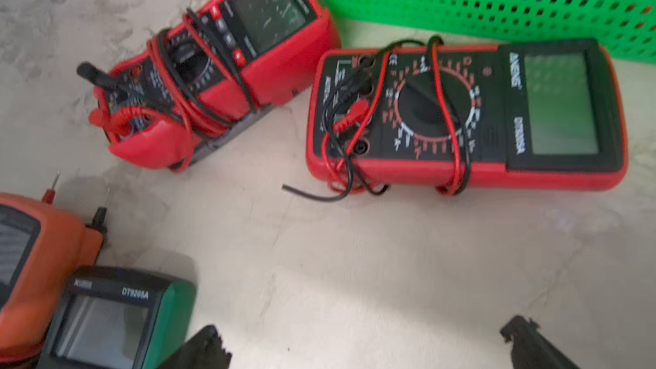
The flat red multimeter at x=465, y=118 is positioned to the gripper's right.
Pointing the fingers straight at the tilted red multimeter at x=222, y=64 calls for a shift of 9.9cm left and 6.0cm up.
Only counting the approach direction, the tilted red multimeter at x=222, y=64 is forward of the fingertip plane by 14.8cm.
The vertical component of the flat red multimeter at x=465, y=118's offset from the gripper axis, in the wrist image, is 3.6cm up.
